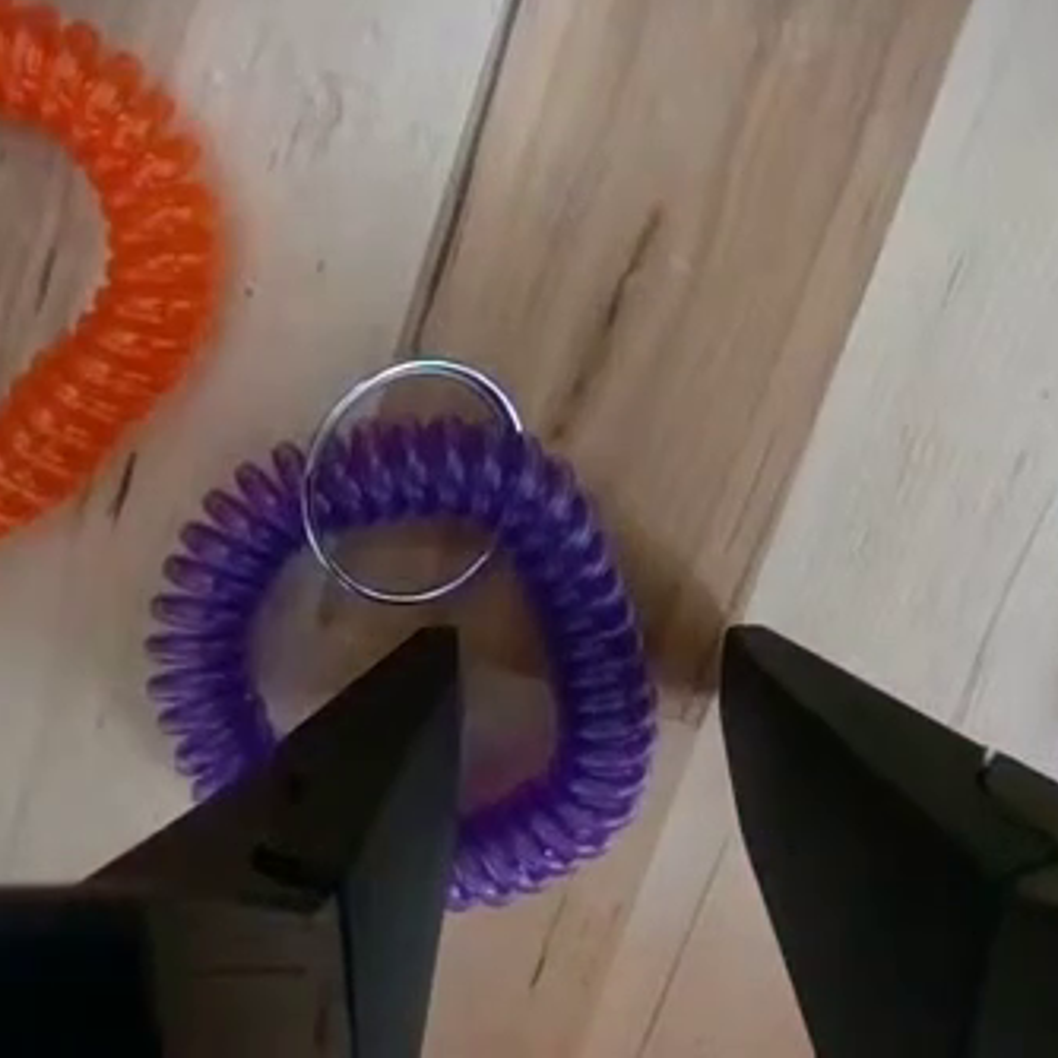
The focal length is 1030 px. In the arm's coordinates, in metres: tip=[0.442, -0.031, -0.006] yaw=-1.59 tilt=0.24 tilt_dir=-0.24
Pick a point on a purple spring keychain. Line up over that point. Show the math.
Purple spring keychain: pixel (416, 470)
Spot straight below the gripper: (608, 663)
Error right in the picture ≈ -0.019 m
Error up in the picture ≈ 0.022 m
Picture right, in the arm's axes = (cos(yaw), sin(yaw)) = (cos(-1.59), sin(-1.59)) = (-0.019, -1.000)
Picture up, in the arm's axes = (-sin(yaw), cos(yaw)) = (1.000, -0.019)
Move = error right · picture right + error up · picture up = -0.019 · (-0.019, -1.000) + 0.022 · (1.000, -0.019) = (0.022, 0.019) m
Target = tip + move = (0.442, -0.031) + (0.022, 0.019) = (0.464, -0.012) m
Distance to move = √(0.022² + 0.019²) = 0.029 m
Lined up to begin with (within 0.02 m)? 0.029 ≥ 0.02, so no
